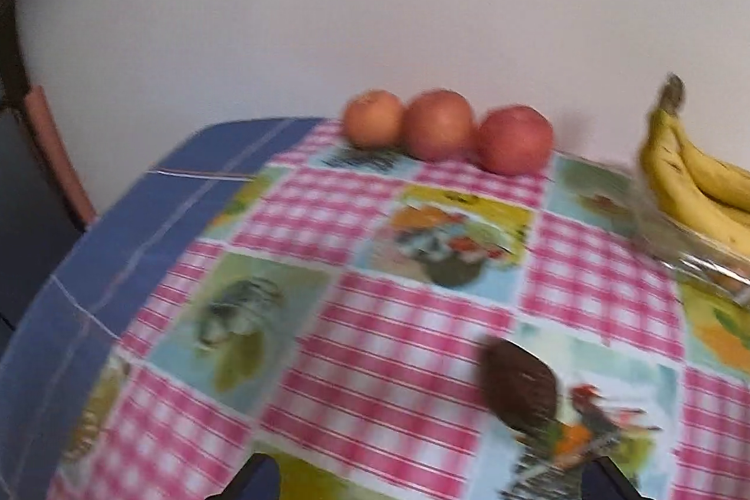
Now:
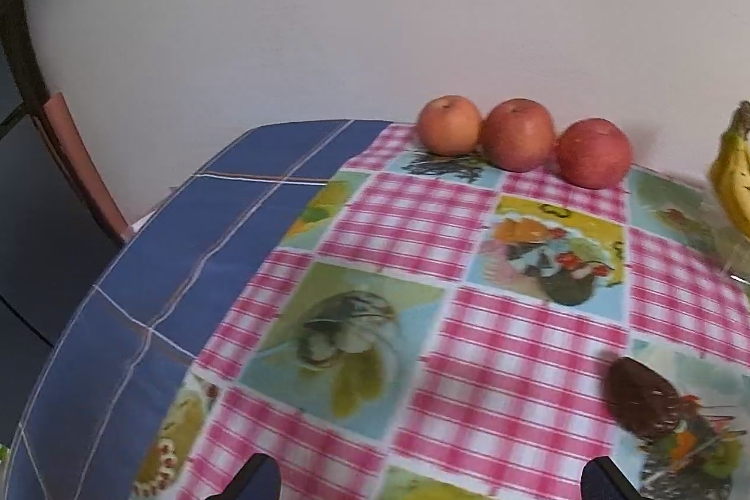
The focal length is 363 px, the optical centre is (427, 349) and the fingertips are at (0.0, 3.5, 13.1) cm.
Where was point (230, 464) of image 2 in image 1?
[133, 434]
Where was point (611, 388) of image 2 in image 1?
[485, 373]
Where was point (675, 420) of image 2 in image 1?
[548, 408]
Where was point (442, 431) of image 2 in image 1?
[306, 409]
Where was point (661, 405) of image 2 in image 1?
[530, 390]
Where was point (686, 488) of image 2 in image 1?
[575, 487]
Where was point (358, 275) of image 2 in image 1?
[259, 263]
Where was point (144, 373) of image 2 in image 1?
[79, 354]
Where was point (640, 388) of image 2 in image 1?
[509, 371]
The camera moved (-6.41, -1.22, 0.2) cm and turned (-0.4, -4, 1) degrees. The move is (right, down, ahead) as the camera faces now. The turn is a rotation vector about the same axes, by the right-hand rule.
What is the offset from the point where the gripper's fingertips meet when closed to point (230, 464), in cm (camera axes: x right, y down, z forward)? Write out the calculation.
In image 1: (133, 434)
Lens distortion: too large to triangulate
Estimated depth ≈ 19.7 cm
Right of the camera ≈ -12.4 cm
Down from the camera ≈ 7.3 cm
Offset = (right, down, depth) − fingertips = (-12.4, 7.3, 19.7) − (0.0, 3.5, 13.1) = (-12.4, 3.8, 6.6) cm
Between the fingers? no
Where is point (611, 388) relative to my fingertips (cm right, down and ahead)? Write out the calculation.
In image 1: (485, 373)
Lens distortion: too large to triangulate
Estimated depth ≈ 19.2 cm
Right of the camera ≈ 10.8 cm
Down from the camera ≈ 2.3 cm
Offset = (right, down, depth) − fingertips = (10.8, 2.3, 19.2) − (0.0, 3.5, 13.1) = (10.8, -1.2, 6.1) cm
Between the fingers? no
